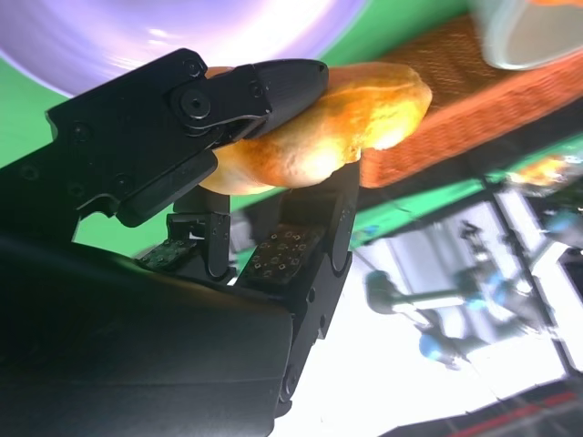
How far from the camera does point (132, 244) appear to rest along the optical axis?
0.516m

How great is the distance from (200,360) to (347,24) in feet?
0.753

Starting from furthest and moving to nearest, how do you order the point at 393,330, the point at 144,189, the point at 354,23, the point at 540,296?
the point at 393,330
the point at 540,296
the point at 354,23
the point at 144,189

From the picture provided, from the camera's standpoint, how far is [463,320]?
5.484 ft

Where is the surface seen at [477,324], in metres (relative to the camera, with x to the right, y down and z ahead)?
(0.855, 0.503, 1.651)

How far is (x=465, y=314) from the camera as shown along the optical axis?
166.9 cm

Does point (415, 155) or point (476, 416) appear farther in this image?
point (476, 416)

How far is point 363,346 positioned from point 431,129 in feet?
5.093

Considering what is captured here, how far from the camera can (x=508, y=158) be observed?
2.915 feet

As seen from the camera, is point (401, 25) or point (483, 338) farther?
point (483, 338)

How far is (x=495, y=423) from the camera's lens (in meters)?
1.704

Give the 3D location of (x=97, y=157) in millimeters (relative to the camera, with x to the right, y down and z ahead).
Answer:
(-37, -11, 66)

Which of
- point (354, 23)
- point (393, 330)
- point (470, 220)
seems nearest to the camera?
point (354, 23)

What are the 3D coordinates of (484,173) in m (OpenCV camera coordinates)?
(0.461, -0.109, 0.862)

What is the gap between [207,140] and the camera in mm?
79

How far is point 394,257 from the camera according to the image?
1.941m

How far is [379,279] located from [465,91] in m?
1.357

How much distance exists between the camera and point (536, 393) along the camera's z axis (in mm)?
1678

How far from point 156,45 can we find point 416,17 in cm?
20.1

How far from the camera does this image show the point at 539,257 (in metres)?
1.486

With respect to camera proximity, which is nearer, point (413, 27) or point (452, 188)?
point (413, 27)

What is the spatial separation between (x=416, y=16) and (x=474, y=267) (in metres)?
1.380

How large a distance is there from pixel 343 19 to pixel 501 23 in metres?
0.094
